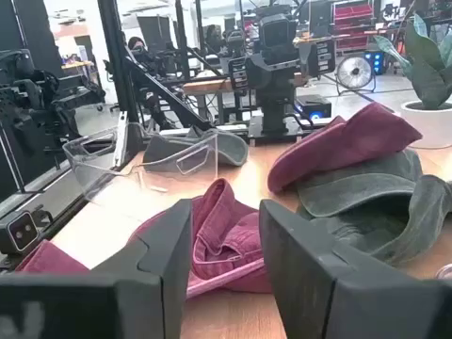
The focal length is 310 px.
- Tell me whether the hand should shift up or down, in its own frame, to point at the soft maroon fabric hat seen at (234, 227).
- Down.
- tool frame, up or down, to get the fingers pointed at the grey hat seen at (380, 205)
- Down.
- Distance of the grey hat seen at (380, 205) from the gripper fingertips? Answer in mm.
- 342 mm.
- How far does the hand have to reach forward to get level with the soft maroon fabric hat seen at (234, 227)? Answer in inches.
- 9.5 in.
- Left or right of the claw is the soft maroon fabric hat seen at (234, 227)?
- Right.
